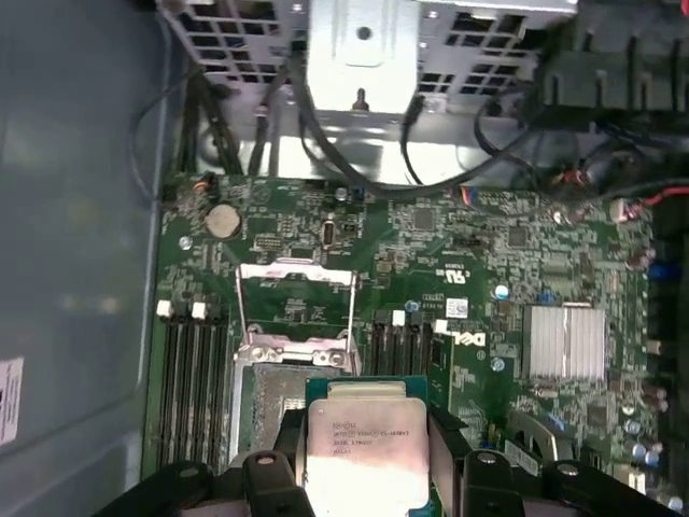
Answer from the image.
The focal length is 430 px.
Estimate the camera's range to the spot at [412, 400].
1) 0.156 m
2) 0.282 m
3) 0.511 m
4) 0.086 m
1) 0.156 m
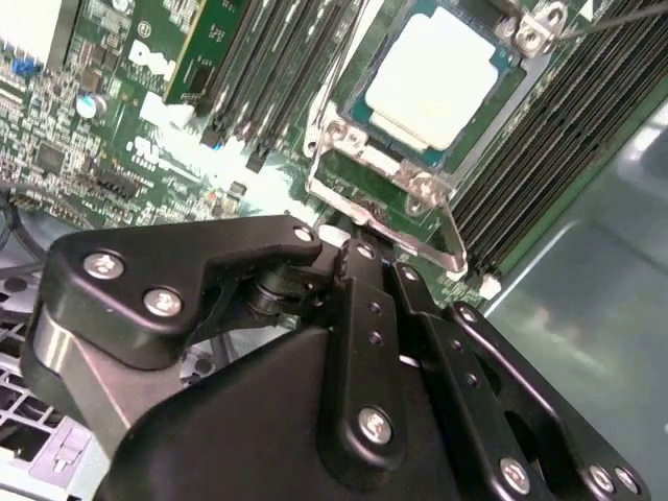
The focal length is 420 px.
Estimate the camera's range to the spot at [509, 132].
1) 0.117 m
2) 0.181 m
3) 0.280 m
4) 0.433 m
2) 0.181 m
